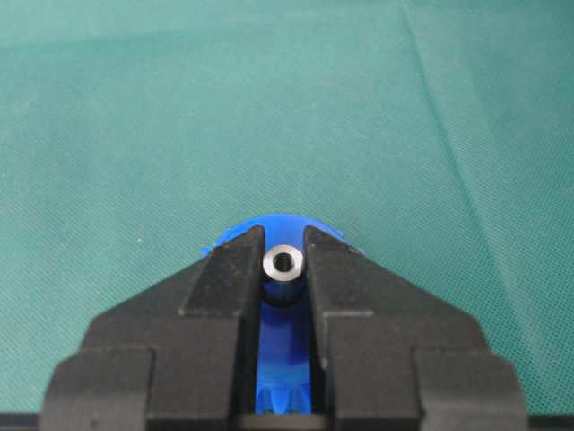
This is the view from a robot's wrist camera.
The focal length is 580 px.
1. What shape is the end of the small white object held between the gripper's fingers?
It is round, like a ring with a dark hole in the middle.
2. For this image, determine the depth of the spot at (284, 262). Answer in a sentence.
The camera is 6 in from the spot at (284, 262).
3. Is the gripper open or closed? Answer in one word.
Closed
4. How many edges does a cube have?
A cube has twelve edges.
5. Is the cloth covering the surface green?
Yes, the cloth covering the surface is green.
